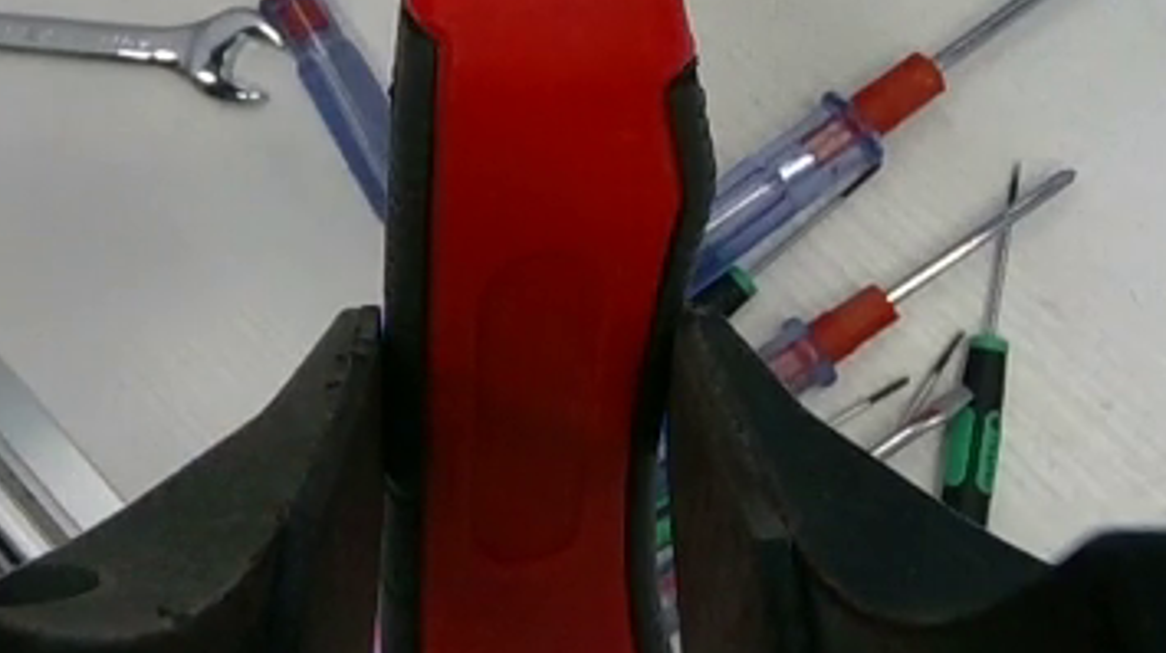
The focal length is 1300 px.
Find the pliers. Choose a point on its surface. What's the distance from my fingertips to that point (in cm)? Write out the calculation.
Where the fingertips would meet: at (524, 343), depth ≈ 14.9 cm
Pliers: at (533, 395), depth ≈ 13.3 cm
Ahead = object depth − fingertip depth = 13.3 − 14.9 = -1.6 cm
Right of the fingertips ≈ 0.1 cm
Down from the fingertips ≈ 0.3 cm
Straight-line distance = √(ahead² + right² + down²) = √((-1.6)² + 0.1² + 0.3²) = 1.6 cm
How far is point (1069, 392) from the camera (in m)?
0.340
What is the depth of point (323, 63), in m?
0.367
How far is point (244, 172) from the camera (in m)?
0.377
